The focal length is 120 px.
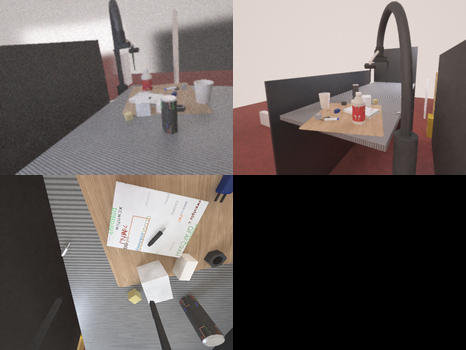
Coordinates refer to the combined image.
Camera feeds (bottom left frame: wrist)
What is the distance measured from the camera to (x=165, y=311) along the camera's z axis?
436 mm

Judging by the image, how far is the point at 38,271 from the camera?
0.649 meters

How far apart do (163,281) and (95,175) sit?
0.867ft

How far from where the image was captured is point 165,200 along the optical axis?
0.232 m

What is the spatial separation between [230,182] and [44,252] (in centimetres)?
81.5

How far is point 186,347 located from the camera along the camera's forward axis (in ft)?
1.901

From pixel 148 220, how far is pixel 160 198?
0.045m

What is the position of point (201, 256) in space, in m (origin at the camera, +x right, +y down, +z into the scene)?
(0.233, -0.016, 0.316)

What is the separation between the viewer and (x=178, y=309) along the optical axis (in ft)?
1.413

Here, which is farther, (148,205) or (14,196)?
(14,196)

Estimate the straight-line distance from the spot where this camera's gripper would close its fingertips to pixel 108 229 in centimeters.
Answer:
19.2

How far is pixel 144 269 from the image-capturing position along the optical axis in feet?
1.006

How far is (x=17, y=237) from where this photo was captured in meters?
0.505

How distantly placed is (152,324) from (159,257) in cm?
31.6

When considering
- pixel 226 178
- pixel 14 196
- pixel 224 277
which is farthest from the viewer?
pixel 14 196

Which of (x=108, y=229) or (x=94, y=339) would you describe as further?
(x=94, y=339)

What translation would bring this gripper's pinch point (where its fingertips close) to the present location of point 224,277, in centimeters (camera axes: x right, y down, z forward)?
(34.3, 0.4, 22.7)

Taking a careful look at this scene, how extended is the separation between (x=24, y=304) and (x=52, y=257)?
0.343 m

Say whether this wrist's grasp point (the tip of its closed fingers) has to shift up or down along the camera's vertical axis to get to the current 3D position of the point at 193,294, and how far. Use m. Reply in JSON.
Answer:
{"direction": "down", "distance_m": 0.067}

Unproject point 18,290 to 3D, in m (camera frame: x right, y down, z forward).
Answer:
(-0.436, 0.124, 0.515)

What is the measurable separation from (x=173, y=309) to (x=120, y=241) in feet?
1.111

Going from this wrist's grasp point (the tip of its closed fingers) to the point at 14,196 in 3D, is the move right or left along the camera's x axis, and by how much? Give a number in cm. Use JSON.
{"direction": "left", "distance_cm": 41.8}

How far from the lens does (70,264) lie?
1.074 feet

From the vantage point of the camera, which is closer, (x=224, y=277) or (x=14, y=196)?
(x=224, y=277)

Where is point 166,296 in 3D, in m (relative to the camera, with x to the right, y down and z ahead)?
(0.128, 0.087, 0.295)

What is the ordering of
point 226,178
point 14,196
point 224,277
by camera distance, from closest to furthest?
1. point 226,178
2. point 224,277
3. point 14,196

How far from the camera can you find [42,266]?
68.4 cm
